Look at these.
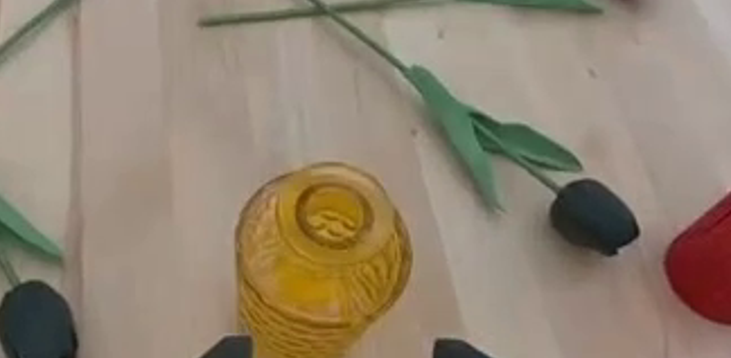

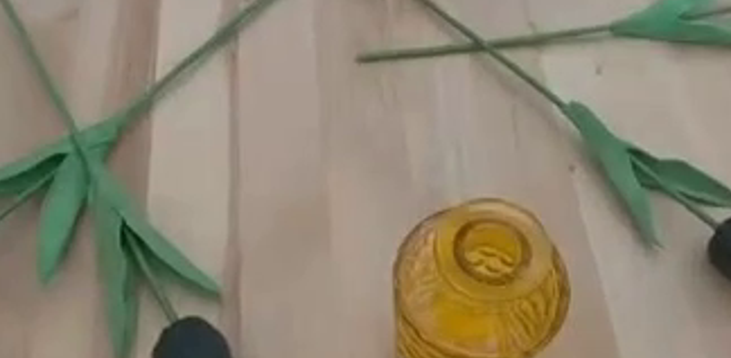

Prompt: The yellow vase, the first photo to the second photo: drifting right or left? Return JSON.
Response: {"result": "right"}

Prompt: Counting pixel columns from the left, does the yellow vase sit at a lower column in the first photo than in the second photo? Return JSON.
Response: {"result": "yes"}

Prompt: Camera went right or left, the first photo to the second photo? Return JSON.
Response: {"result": "left"}

